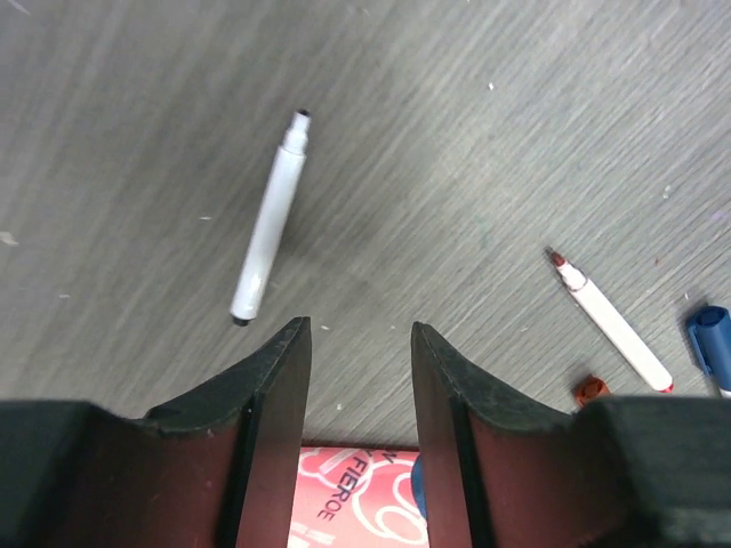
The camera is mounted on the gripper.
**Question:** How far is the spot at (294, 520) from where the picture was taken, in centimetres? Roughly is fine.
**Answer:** 20 cm.

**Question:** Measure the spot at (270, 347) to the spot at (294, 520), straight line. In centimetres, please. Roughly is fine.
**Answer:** approx 13 cm

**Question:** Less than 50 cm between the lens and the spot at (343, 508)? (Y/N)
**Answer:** Y

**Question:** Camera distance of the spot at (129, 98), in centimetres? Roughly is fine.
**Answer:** 14 cm from the camera.

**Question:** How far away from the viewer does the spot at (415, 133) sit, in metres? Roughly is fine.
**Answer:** Roughly 0.15 m from the viewpoint.

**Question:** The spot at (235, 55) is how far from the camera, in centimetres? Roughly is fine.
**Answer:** Its depth is about 14 cm.

